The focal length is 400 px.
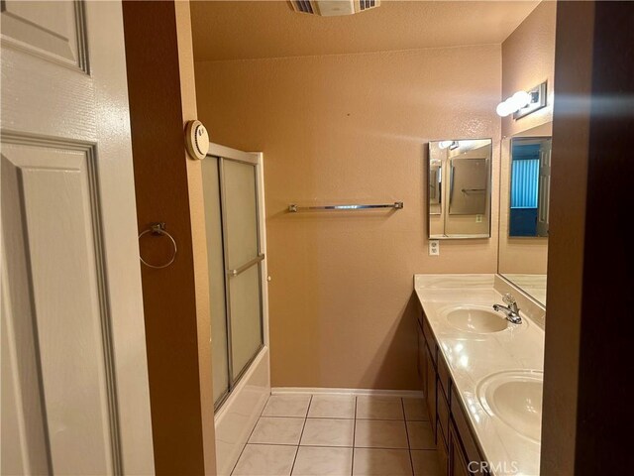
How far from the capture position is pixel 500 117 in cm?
261

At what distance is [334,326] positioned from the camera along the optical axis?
2961 mm

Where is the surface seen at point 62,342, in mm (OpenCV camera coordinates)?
(-376, 155, 586)

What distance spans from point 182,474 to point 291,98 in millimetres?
2305

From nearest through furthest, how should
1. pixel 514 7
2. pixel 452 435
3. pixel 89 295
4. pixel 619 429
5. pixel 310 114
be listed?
pixel 619 429 < pixel 89 295 < pixel 452 435 < pixel 514 7 < pixel 310 114

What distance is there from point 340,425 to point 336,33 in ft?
8.15

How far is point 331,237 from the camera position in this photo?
113 inches

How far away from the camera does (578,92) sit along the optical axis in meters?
0.50

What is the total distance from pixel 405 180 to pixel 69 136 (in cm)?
238

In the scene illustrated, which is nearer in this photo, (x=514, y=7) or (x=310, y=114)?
(x=514, y=7)

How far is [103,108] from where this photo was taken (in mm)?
688

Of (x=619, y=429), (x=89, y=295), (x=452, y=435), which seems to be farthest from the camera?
(x=452, y=435)

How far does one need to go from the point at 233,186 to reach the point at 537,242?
5.74 ft

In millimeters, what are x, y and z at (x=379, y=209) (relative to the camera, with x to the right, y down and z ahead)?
(443, -199, 2795)

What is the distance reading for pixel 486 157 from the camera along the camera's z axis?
2.66 m

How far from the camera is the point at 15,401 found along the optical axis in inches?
20.0

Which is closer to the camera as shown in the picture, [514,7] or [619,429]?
[619,429]

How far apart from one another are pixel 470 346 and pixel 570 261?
1.39 m

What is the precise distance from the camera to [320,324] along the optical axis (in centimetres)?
297

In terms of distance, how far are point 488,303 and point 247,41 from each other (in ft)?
7.33

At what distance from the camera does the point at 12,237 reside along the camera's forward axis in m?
0.51

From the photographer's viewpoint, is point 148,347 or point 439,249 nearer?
point 148,347

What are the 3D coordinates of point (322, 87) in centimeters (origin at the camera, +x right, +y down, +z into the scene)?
(4, -104, 275)
